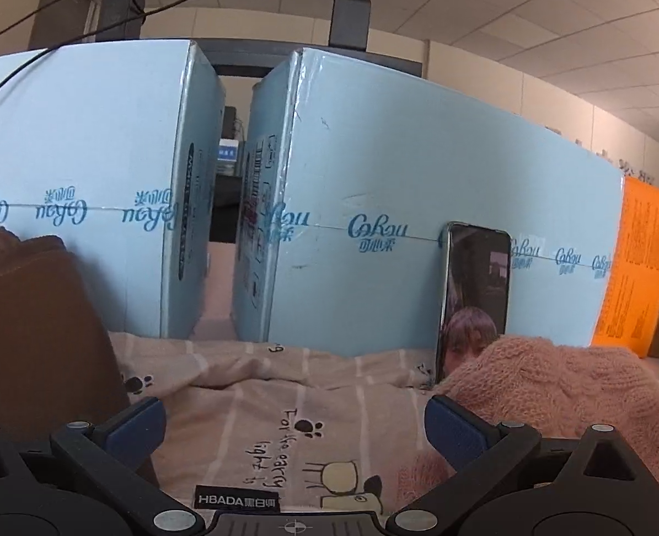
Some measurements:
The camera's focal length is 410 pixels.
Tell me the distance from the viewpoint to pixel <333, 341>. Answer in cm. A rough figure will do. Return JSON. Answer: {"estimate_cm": 34}
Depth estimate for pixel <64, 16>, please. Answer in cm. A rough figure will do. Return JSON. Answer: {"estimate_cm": 252}
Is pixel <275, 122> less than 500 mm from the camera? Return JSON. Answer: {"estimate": true}
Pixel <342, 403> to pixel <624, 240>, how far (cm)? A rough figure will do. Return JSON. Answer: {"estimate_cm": 54}
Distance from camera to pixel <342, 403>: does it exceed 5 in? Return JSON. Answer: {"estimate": true}
